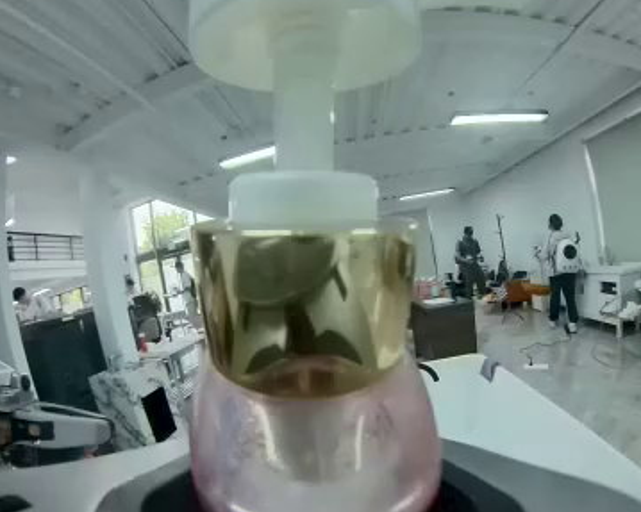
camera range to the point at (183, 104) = 2.0 metres
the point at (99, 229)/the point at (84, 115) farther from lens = the point at (99, 229)
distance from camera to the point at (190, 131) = 2.4 metres
